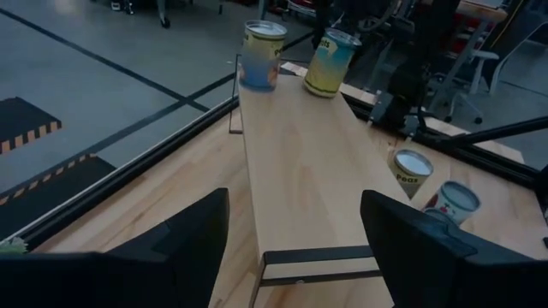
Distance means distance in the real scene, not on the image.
Going straight from point (402,273) to point (246,14) covers 462 cm.
Looking through the camera, point (179,61) is about 263 cm away.
Seen from the camera, point (61,93) lies at a depth of 194 cm.
